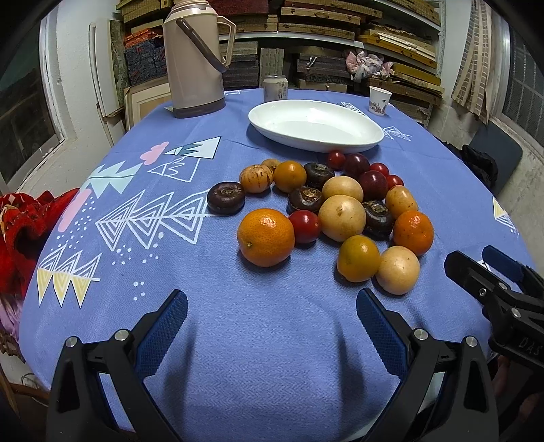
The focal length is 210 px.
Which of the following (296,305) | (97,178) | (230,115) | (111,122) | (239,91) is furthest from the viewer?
(111,122)

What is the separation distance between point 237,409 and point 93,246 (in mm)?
239

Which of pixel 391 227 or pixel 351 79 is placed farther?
pixel 351 79

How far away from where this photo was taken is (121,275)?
0.549 feet

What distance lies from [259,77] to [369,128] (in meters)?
1.239

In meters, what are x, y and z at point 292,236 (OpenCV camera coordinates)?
(0.015, 0.004, 0.164)

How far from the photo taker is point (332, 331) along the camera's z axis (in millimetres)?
139

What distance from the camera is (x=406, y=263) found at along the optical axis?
14.6cm

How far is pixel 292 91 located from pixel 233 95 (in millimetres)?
212

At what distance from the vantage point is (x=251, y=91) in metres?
0.605

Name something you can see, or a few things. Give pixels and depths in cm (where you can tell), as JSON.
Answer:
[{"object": "drink can", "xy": [275, 87], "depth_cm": 44.4}, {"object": "blue tablecloth", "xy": [258, 339], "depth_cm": 13.7}, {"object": "empty white oval plate", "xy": [316, 123], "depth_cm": 39.6}, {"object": "tall beige thermos", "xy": [193, 58]}]

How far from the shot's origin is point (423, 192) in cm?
26.0

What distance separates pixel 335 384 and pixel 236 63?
1.619 m

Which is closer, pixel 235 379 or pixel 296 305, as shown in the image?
pixel 235 379

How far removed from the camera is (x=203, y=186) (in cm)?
25.7

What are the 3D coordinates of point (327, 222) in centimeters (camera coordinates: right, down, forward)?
(4.9, -0.8, 18.3)

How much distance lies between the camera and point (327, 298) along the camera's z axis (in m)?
0.159

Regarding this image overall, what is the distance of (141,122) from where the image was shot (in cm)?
46.6
